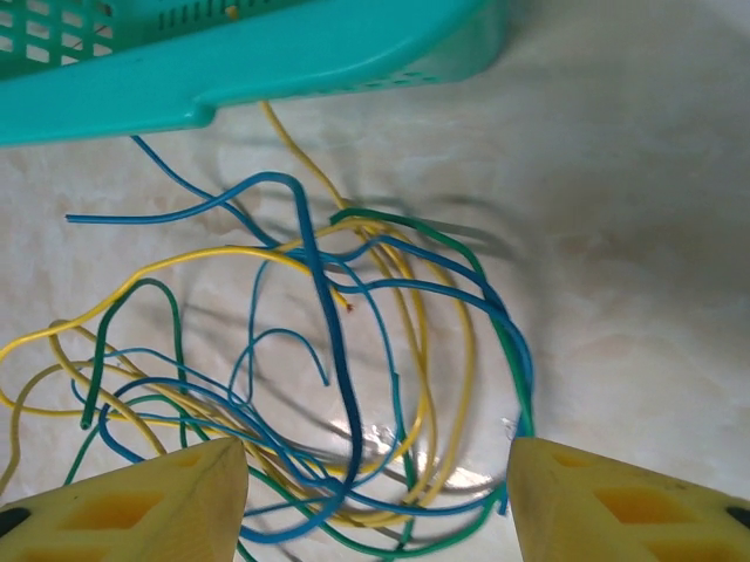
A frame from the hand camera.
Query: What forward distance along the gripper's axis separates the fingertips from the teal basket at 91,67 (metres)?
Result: 0.038 metres.
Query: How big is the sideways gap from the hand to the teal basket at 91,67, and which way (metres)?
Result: Left: 0.060 metres.
